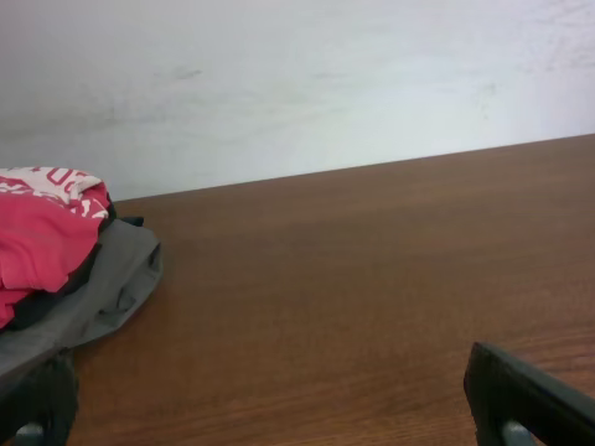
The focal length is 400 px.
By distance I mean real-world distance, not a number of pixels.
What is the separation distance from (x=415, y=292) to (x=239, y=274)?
0.173 metres

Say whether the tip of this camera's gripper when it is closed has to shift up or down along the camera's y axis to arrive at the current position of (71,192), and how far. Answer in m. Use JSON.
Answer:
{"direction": "up", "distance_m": 0.063}

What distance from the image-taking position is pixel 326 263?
1.391ft

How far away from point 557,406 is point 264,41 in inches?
21.55

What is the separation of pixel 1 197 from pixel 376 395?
1.076 feet

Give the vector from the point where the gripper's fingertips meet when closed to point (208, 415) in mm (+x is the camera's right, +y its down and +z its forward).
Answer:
(-55, 100, 181)

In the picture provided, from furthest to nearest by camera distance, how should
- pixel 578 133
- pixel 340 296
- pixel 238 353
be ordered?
pixel 578 133
pixel 340 296
pixel 238 353

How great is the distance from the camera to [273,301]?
37.7 cm

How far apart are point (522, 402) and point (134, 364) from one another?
12.16 inches

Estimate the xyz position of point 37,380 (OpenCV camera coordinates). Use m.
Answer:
(-0.052, 0.032, 0.077)

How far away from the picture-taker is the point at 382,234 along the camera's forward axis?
0.466m

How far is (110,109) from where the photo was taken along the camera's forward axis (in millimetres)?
540

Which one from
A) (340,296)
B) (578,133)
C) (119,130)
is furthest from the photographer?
(578,133)

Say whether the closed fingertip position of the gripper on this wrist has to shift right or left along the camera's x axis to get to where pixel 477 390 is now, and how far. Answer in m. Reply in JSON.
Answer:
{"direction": "right", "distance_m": 0.047}

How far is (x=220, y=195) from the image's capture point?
589 millimetres

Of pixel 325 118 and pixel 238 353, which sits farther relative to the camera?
pixel 325 118

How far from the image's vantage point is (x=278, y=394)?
0.289 metres

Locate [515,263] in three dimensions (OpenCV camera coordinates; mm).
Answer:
(213, 40, 406)

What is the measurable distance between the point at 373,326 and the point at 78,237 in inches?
10.23

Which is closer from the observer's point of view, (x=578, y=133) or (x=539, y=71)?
(x=539, y=71)

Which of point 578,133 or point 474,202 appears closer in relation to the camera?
point 474,202

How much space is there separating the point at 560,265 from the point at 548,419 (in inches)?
15.32

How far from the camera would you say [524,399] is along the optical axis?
0.076 m

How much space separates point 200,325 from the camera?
354 millimetres

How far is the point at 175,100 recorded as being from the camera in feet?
1.805

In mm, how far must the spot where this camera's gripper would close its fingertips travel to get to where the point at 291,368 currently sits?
228

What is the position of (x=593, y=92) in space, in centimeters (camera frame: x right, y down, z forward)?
(46.9, -20.8, 66.3)
